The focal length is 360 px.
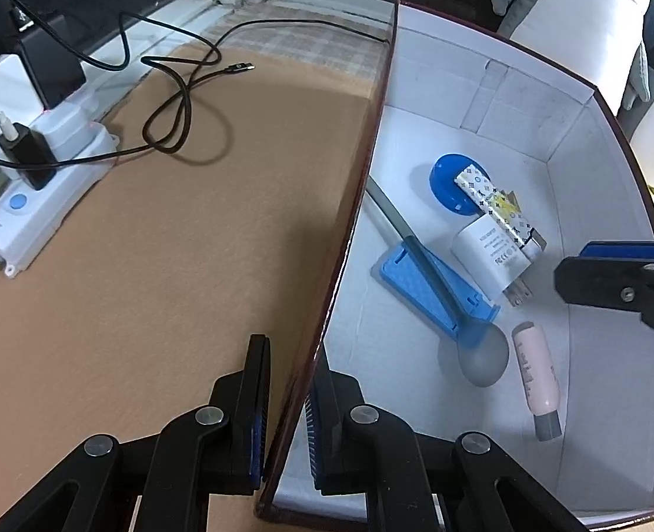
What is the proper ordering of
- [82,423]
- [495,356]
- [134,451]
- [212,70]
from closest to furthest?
[134,451] < [82,423] < [495,356] < [212,70]

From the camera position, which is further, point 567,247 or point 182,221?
point 567,247

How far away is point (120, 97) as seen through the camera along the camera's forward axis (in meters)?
0.272

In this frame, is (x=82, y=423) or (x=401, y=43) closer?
(x=82, y=423)

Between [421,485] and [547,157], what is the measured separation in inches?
13.59

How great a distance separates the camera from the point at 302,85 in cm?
30.6

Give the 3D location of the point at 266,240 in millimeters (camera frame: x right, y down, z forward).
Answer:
(-38, -16, 223)

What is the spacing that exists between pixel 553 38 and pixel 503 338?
297 millimetres

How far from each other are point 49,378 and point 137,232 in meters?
0.111

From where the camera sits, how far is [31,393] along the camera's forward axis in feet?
0.495

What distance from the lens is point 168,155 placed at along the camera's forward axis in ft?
0.806

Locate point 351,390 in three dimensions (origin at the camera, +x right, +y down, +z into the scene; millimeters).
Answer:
(7, 33, 93)

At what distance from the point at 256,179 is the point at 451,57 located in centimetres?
18.8

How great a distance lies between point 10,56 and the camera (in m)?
0.133

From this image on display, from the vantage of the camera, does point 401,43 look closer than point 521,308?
No

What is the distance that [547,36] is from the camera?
260 millimetres

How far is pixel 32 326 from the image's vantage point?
169 mm

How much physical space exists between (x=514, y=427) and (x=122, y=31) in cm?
48.9

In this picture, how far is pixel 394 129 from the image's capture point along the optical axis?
0.942 ft

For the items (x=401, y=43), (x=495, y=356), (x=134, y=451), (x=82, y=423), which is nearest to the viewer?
(x=134, y=451)

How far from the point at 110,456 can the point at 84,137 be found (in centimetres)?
22.8

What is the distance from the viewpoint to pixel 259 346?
106 millimetres

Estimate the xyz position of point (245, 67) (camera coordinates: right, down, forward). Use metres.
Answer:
(-0.075, -0.193, 0.308)
